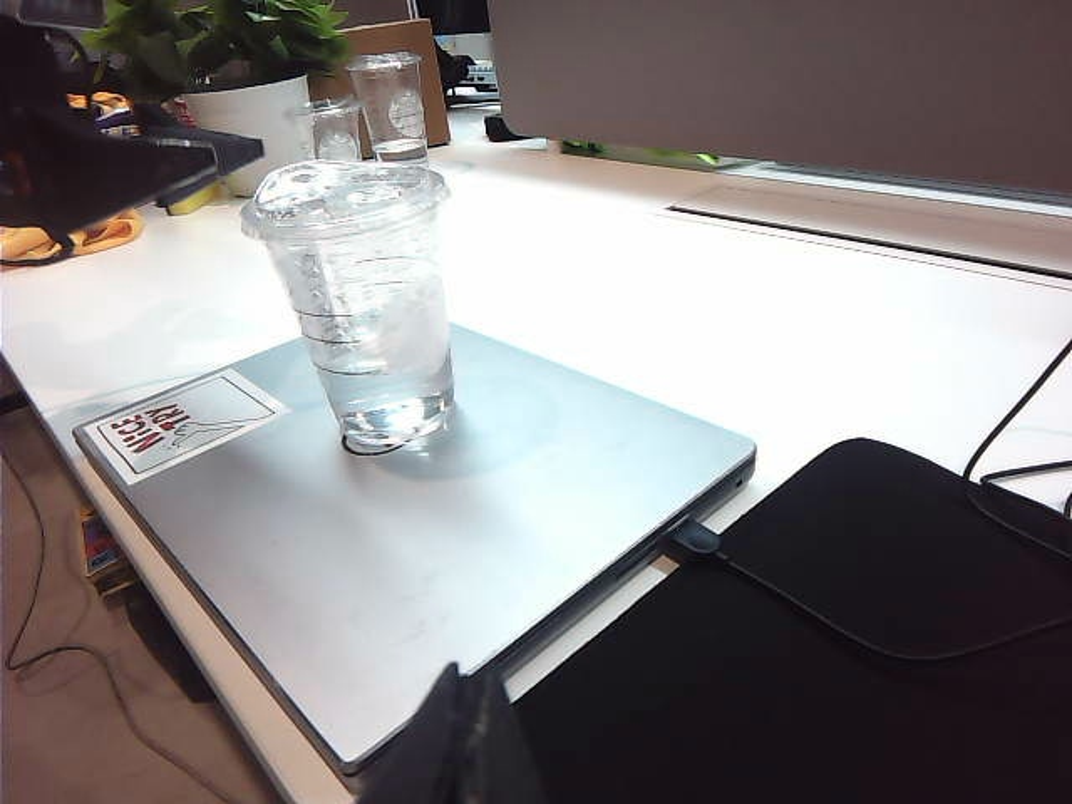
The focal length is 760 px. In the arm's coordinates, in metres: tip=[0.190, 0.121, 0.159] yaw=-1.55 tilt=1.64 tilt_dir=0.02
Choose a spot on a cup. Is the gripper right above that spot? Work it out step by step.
Cup: at (360, 287)
Spot straight below the gripper: below the picture
Gap right in the picture ≈ -0.082 m
Gap up in the picture ≈ 0.254 m
Picture right, in the arm's axes = (cos(yaw), sin(yaw)) = (cos(-1.55), sin(-1.55)) = (0.021, -1.000)
Picture up, in the arm's axes = (-sin(yaw), cos(yaw)) = (1.000, 0.021)
Move = gap right * picture right + gap up * picture up = -0.082 * (0.021, -1.000) + 0.254 * (1.000, 0.021) = (0.252, 0.087) m
Goal = tip + move = (0.190, 0.121) + (0.252, 0.087) = (0.442, 0.208) m
Length of the move = sqrt(0.252^2 + 0.087^2) = 0.267 m
Lined up (within 0.02 m)? 0.267 >= 0.02, so no
